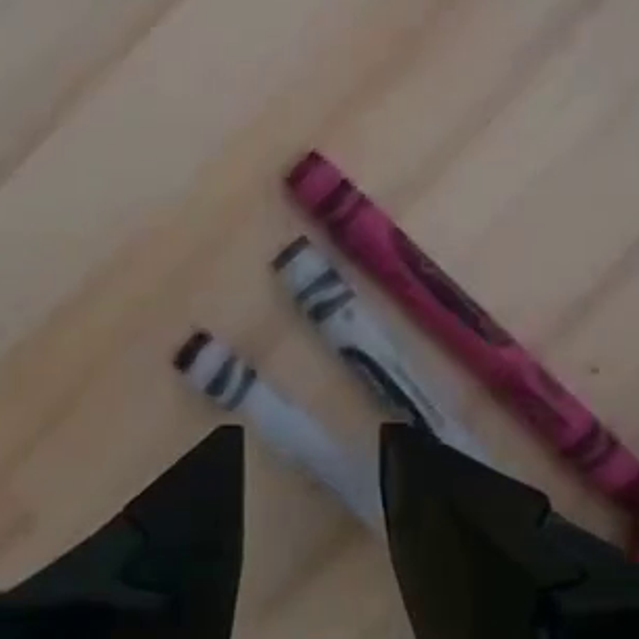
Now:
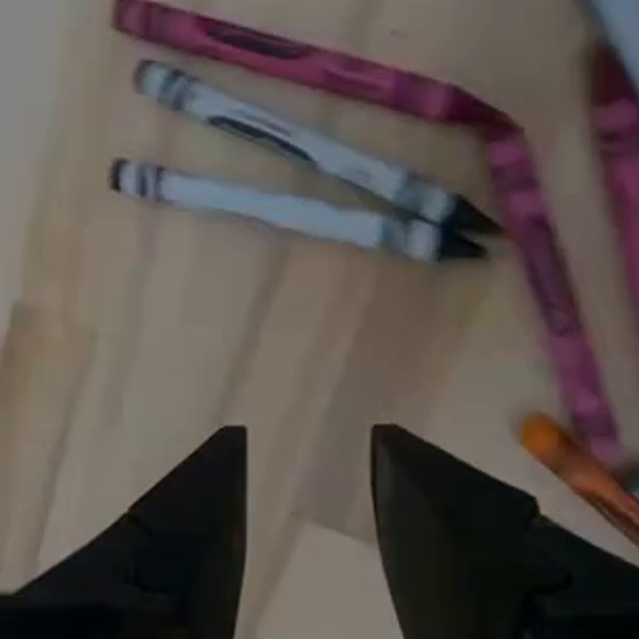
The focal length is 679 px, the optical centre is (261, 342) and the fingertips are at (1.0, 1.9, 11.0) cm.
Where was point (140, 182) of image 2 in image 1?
[219, 377]
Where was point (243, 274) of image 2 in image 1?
[290, 541]
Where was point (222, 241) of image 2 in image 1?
[276, 496]
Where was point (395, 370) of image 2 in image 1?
out of view
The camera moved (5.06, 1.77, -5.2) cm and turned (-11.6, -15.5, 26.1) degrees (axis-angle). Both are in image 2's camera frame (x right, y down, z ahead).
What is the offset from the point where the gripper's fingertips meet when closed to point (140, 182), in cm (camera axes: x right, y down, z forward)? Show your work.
Match in image 1: (219, 377)
Lens distortion: small
Corrected for the turn = (219, 377) rotated by (11.6, 15.5, -26.1) degrees = (388, 215)
Parallax in x = 388 - 140 = 248 px
Pixels from centre = 388 - 261 = 127 px
Depth = (focal length * move right - pixels from centre * move ahead) / parallax = (679 * 5.06 - 127 * (-5.2)) / 248 = (3435.74 - (-660.4)) / 248 = 4096.14 / 248 = 16.5 cm
Right of the camera = (x - centre x) * depth / focal length = (140 - 261) * 16.5 / 679 = -2.9 cm
Down from the camera = (y - centre y) * depth / focal length = (182 - 342) * 16.5 / 679 = -3.9 cm
From the fingertips = (right, down, depth) - fingertips = (-2.9, -3.9, 16.5) - (1.0, 1.9, 11.0) = (-3.9, -5.8, 5.5) cm
Would the fingertips close on that exact spot? no
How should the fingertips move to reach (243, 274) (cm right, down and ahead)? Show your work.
Match in image 1: (290, 541)
Lens distortion: small
Corrected for the turn = (290, 541) rotated by (11.6, 15.5, -26.1) degrees = (529, 334)
Parallax in x = 529 - 243 = 286 px
Pixels from centre = 529 - 261 = 268 px
Depth = (focal length * move right - pixels from centre * move ahead) / parallax = (679 * 5.06 - 268 * (-5.2)) / 286 = (3435.74 - (-1393.6)) / 286 = 4829.34 / 286 = 16.9 cm
Right of the camera = (x - centre x) * depth / focal length = (243 - 261) * 16.9 / 679 = -0.4 cm
Down from the camera = (y - centre y) * depth / focal length = (274 - 342) * 16.9 / 679 = -1.7 cm
From the fingertips = (right, down, depth) - fingertips = (-0.4, -1.7, 16.9) - (1.0, 1.9, 11.0) = (-1.4, -3.6, 5.9) cm
Would the fingertips close on that exact spot? no
